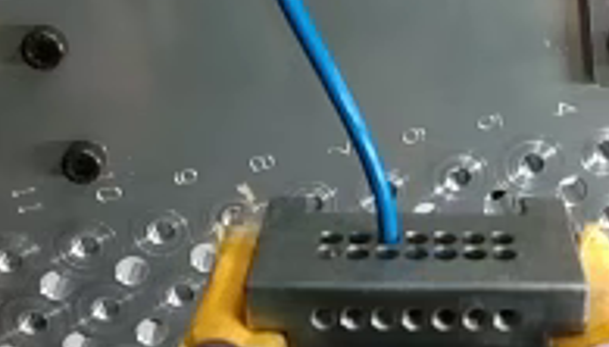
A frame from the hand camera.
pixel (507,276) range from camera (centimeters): 11.1
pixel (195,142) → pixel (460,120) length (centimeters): 6.8
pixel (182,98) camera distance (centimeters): 23.7
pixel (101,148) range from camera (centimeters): 24.3
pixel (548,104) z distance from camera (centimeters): 23.8
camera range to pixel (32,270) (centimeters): 25.9
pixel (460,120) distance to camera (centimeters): 24.0
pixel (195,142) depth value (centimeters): 24.3
